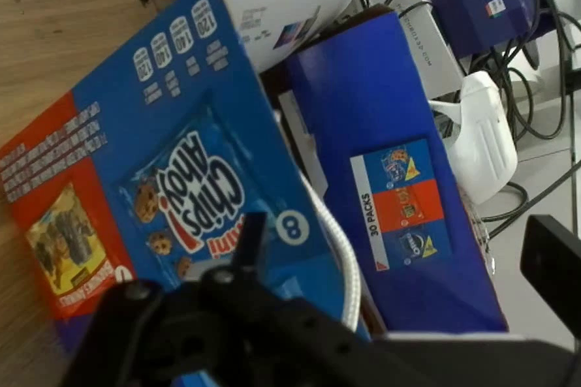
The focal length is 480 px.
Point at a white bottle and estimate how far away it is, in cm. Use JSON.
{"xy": [482, 139], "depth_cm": 35.6}
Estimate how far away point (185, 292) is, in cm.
11.7
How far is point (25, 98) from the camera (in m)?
0.335
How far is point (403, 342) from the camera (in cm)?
9.3
